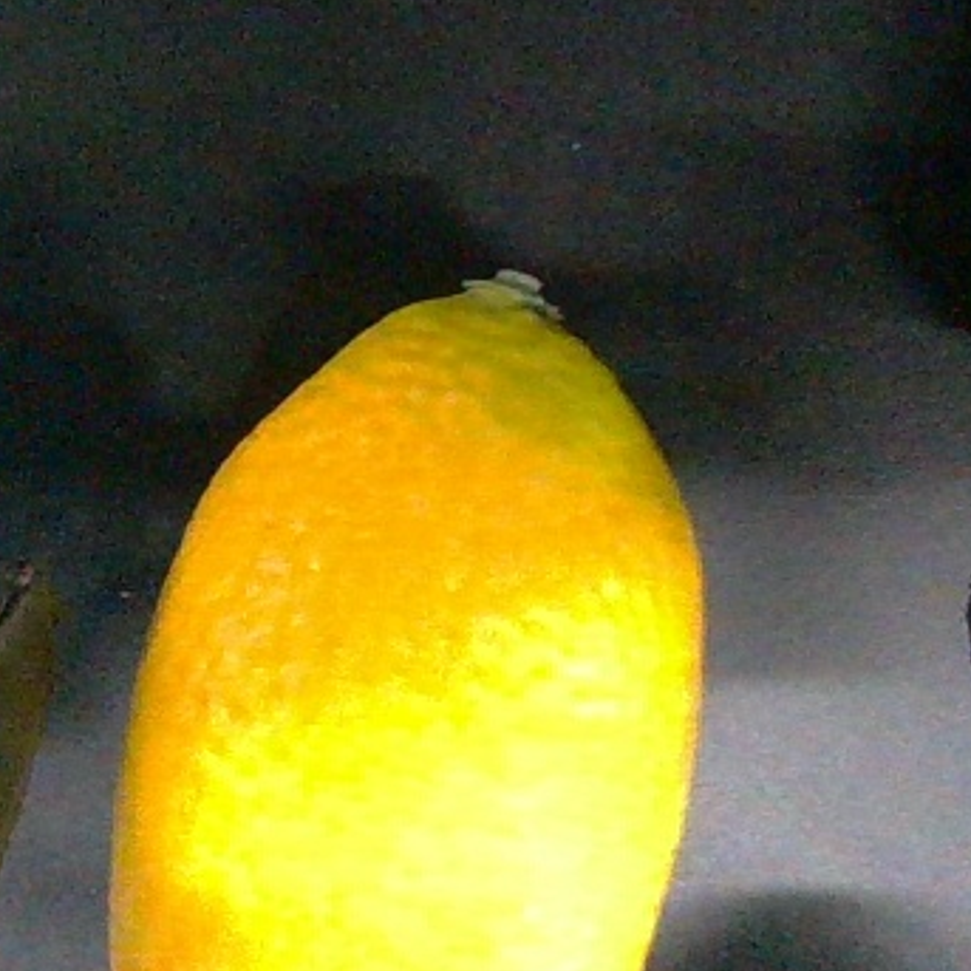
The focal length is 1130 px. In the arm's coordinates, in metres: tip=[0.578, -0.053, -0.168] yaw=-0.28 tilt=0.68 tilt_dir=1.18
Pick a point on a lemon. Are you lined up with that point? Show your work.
Lemon: at (406, 777)
Where the gripper would land if lowered vertically: (498, 606)
Gap right in the picture ≈ -0.010 m
Gap up in the picture ≈ -0.010 m
Picture right, in the arm's axes = (cos(yaw), sin(yaw)) = (cos(-0.28), sin(-0.28)) = (0.961, -0.276)
Picture up, in the arm's axes = (-sin(yaw), cos(yaw)) = (0.276, 0.961)
Move = gap right × picture right + gap up × picture up = -0.010 × (0.961, -0.276) + (-0.010) × (0.276, 0.961) = (-0.012, -0.007) m
Goal = tip + move = (0.578, -0.053) + (-0.012, -0.007) = (0.566, -0.060) m
Length of the move = √((-0.012)² + (-0.007)²) = 0.014 m
Lined up (within 0.02 m)? 0.014 < 0.02, so yes
